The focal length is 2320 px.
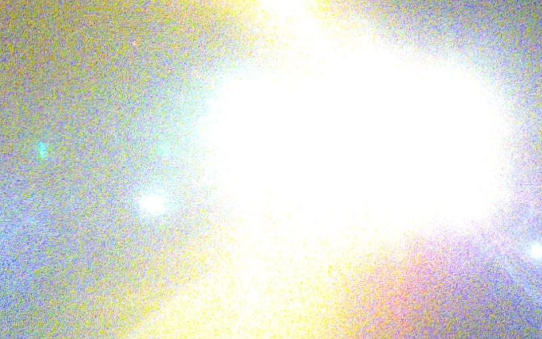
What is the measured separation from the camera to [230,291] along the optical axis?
24194 millimetres

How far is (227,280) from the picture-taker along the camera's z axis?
25968mm

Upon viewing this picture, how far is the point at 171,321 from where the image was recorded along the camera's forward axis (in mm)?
20608

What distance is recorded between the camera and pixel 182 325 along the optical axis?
19049mm

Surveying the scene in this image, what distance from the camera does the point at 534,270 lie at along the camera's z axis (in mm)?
28042

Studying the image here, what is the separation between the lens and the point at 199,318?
20.3m

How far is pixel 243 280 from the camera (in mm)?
26013
